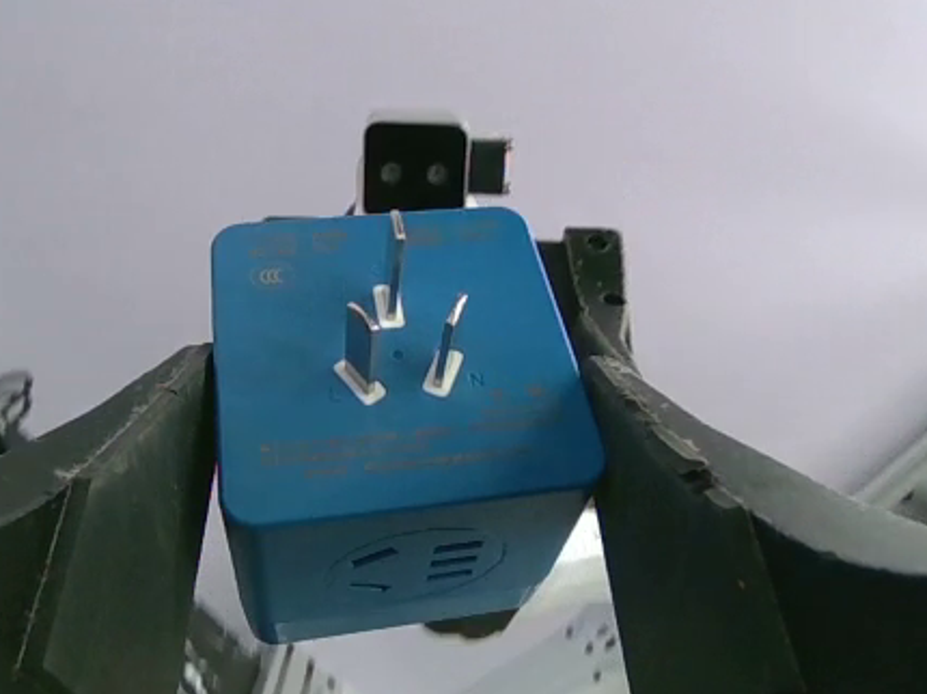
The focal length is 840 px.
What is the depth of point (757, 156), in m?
0.82
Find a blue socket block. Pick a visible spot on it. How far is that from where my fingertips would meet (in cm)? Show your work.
Where the fingertips would meet: pixel (408, 384), depth ~ 14.9 cm
Blue socket block: pixel (412, 505), depth ~ 12.2 cm
Ahead = object depth - fingertip depth = 12.2 - 14.9 = -2.7 cm
Right of the fingertips ~ 0.1 cm
Down from the fingertips ~ 1.4 cm
Total distance = sqrt(ahead**2 + right**2 + down**2) = sqrt((-2.7)**2 + 0.1**2 + 1.4**2) = 3.0 cm
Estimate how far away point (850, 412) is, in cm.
85.0
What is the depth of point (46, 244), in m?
0.82
